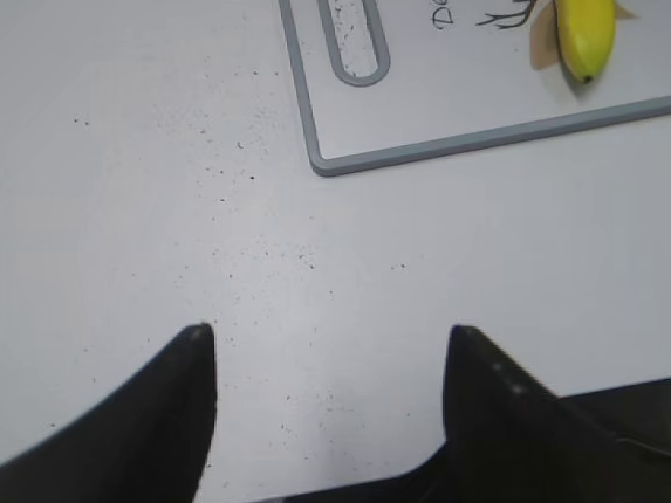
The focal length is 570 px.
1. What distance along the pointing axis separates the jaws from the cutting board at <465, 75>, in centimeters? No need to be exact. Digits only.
30
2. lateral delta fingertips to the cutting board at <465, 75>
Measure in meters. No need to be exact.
right 0.10
